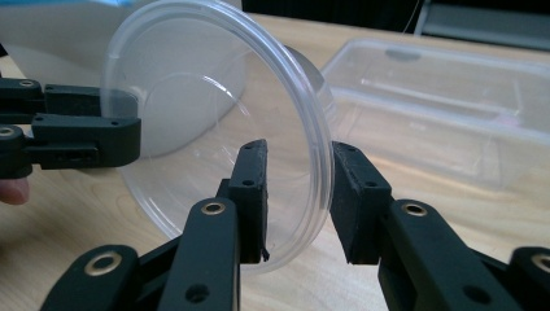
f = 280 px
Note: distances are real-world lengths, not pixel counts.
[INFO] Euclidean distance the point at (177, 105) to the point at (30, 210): 16.1 cm
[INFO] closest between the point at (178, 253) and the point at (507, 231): The point at (178, 253)
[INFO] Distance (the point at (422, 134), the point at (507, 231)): 8.4 cm
